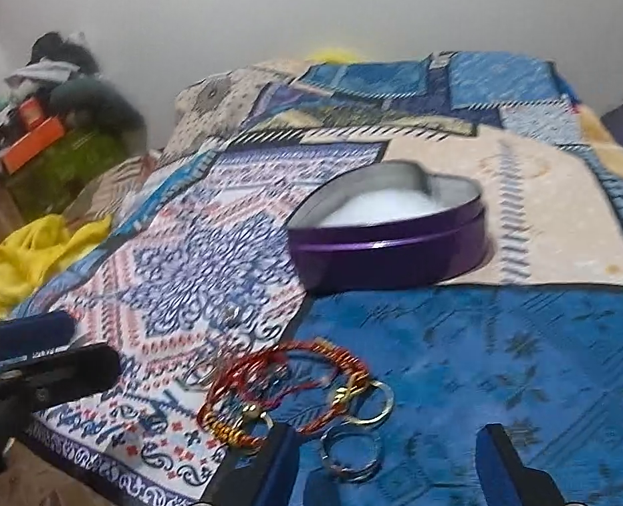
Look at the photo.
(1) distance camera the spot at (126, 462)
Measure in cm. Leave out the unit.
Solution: 14.0
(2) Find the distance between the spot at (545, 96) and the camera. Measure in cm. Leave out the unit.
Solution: 59.5
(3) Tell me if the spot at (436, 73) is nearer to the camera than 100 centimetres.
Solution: Yep.
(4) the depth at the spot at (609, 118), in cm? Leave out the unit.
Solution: 112.6
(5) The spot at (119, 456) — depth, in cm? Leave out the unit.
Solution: 14.3
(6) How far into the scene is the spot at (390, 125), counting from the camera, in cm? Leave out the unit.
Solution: 38.0
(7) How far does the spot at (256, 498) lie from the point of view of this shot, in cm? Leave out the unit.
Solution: 7.5
